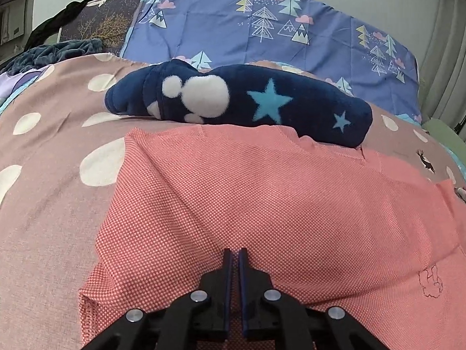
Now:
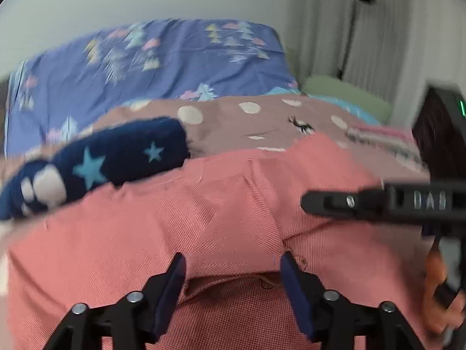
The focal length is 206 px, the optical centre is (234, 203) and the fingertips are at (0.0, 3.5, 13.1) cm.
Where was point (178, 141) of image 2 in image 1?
[365, 124]
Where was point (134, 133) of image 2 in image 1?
[329, 93]
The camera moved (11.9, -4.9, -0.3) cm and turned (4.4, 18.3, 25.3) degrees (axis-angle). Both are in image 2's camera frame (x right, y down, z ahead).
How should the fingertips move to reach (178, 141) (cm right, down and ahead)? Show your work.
Same point in image 1: (365, 124)
Lens distortion: too large to triangulate
Depth by eye ≈ 27.5 cm
Right of the camera ≈ -8.0 cm
Down from the camera ≈ -8.9 cm
Offset = (right, down, depth) - fingertips = (-8.0, -8.9, 27.5) - (0.0, 3.5, 13.1) = (-8.0, -12.4, 14.4) cm
Would closing now pinch that exact spot? no
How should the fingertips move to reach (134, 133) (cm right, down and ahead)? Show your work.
Same point in image 1: (329, 93)
Lens distortion: too large to triangulate
Depth by eye ≈ 24.8 cm
Right of the camera ≈ -13.8 cm
Down from the camera ≈ -9.6 cm
Offset = (right, down, depth) - fingertips = (-13.8, -9.6, 24.8) - (0.0, 3.5, 13.1) = (-13.8, -13.1, 11.7) cm
Would closing now pinch that exact spot? no
